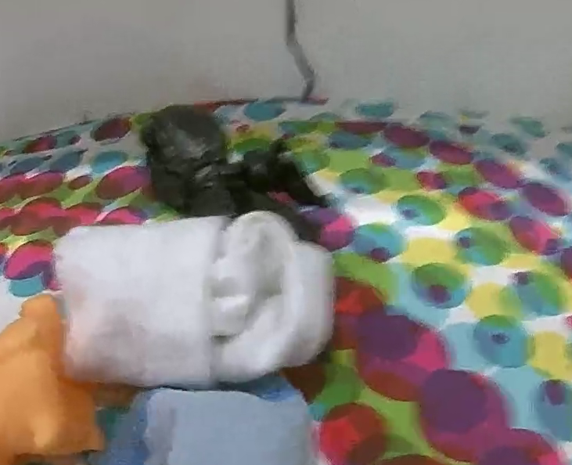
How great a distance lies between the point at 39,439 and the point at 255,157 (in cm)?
11.3

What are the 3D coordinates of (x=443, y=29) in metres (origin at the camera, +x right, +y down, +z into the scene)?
(0.099, -0.133, 0.271)

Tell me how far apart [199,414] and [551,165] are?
250 millimetres

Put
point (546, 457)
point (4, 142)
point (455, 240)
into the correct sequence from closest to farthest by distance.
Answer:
1. point (546, 457)
2. point (455, 240)
3. point (4, 142)

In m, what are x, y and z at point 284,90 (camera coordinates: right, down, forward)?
(0.000, -0.095, 0.307)

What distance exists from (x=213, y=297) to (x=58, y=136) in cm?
25.0

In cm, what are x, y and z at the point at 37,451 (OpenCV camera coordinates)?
(-6.1, 5.2, 9.6)

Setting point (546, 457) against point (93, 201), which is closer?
point (546, 457)

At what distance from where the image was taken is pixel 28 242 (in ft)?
0.70

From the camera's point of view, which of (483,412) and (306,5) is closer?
(483,412)

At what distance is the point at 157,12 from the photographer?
273mm

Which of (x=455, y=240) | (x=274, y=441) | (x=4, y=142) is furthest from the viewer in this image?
(x=4, y=142)

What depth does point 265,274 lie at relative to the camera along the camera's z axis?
0.393ft

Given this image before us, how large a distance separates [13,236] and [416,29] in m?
0.26

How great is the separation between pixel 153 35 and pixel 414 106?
173mm

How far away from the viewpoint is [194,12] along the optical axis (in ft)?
0.90

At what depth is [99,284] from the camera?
0.383ft

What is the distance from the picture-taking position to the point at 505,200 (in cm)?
22.2

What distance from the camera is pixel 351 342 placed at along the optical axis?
0.16 metres

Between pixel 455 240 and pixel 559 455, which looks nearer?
pixel 559 455

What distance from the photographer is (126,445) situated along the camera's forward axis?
0.369 ft

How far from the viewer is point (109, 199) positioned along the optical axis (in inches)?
9.29

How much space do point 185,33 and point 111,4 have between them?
0.171 feet
